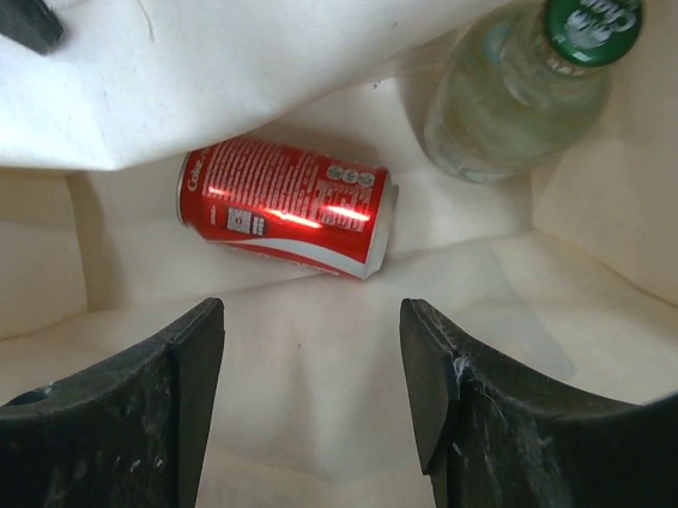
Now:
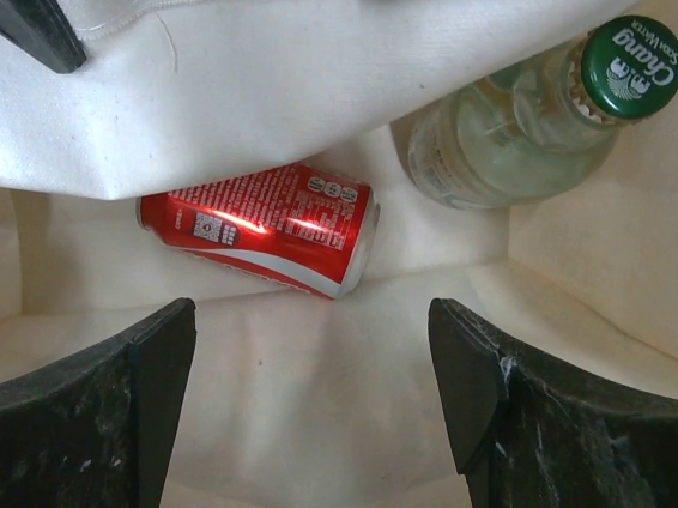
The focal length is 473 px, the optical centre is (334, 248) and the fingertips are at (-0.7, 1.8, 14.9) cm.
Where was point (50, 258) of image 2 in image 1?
[107, 257]
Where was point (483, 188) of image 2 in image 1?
[487, 155]
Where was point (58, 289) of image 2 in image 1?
[116, 285]
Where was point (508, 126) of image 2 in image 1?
[497, 89]
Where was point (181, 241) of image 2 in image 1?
[218, 235]
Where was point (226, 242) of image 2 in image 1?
[257, 233]
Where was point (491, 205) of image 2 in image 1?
[502, 173]
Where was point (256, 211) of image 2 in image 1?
[281, 202]
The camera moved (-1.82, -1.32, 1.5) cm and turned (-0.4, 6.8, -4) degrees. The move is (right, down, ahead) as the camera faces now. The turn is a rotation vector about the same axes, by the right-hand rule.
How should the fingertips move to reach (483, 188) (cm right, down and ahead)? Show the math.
Same point in image 1: (487, 155)
Lens distortion: small
Corrected for the turn = (487, 155) rotated by (0.4, -6.8, 4) degrees = (433, 163)
Parallax in x = 433 - 483 = -50 px
Pixels from centre = 433 - 334 = 99 px
Depth = (focal length · move right - pixels from centre · move ahead) / parallax = (473 · (-1.82) - 99 · 1.5) / (-50) = (-860.86 - 148.5) / (-50) = -1009.36 / (-50) = 20.2 cm
Right of the camera = (x - centre x) · depth / focal length = (483 - 334) · 20.2 / 473 = 6.4 cm
Down from the camera = (y - centre y) · depth / focal length = (188 - 248) · 20.2 / 473 = -2.6 cm
Offset = (right, down, depth) - fingertips = (6.4, -2.6, 20.2) - (-0.7, 1.8, 14.9) = (7.1, -4.4, 5.3) cm
Between the fingers? no
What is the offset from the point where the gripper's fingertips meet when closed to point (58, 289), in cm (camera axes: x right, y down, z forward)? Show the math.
Same point in image 1: (116, 285)
Lens distortion: small
Corrected for the turn = (116, 285) rotated by (0.4, -6.8, 4) degrees = (42, 266)
Parallax in y = 266 - 289 = -23 px
Pixels from centre = 266 - 248 = 18 px
Depth = (focal length · move down - pixels from centre · move ahead) / parallax = (473 · (-1.32) - 18 · 1.5) / (-23) = (-624.36 - 27) / (-23) = -651.36 / (-23) = 28.3 cm
Right of the camera ≈ -16.7 cm
Down from the camera ≈ 2.4 cm
Offset = (right, down, depth) - fingertips = (-16.7, 2.4, 28.3) - (-0.7, 1.8, 14.9) = (-16.0, 0.6, 13.4) cm
Between the fingers? no
